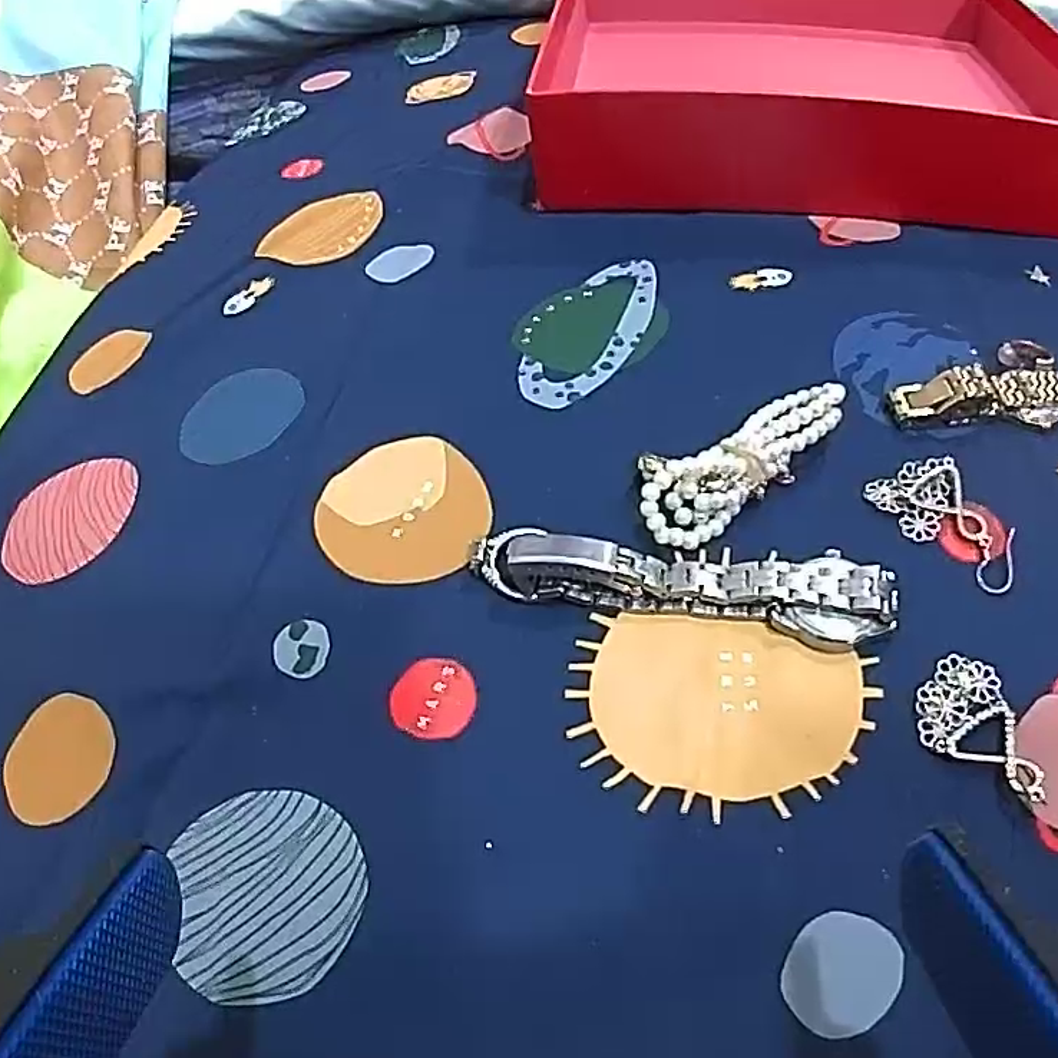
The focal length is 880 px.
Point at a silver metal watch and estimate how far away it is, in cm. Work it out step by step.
Location: (830, 598)
Endpoints: (476, 573), (897, 605)
Apparent size = sqrt((897 - 476)**2 + (605 - 573)**2) = 422 px
True size ~ 9.8 cm
Distance = focal length * true size / apparent size = 880 * 9.8 / 422 = 20.4 cm
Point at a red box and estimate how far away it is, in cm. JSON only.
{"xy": [694, 125], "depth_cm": 26.7}
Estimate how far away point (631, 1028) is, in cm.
14.7
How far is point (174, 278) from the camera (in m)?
0.32
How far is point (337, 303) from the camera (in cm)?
28.7
